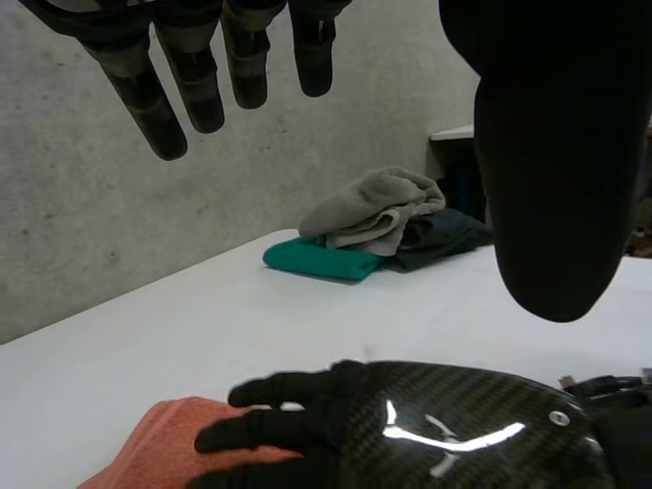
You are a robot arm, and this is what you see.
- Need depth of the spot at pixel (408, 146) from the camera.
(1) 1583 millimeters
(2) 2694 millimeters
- (1)
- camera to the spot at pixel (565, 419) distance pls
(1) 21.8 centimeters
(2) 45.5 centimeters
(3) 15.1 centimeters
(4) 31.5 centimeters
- (3)
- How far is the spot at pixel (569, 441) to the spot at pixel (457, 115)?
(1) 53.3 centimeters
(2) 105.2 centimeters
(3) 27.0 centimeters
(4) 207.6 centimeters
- (4)
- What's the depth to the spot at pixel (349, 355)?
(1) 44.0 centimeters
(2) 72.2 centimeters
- (1)
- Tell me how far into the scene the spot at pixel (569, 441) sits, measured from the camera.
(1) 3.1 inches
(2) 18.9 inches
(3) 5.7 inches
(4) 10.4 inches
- (3)
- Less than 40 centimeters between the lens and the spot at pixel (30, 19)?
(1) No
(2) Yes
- (1)
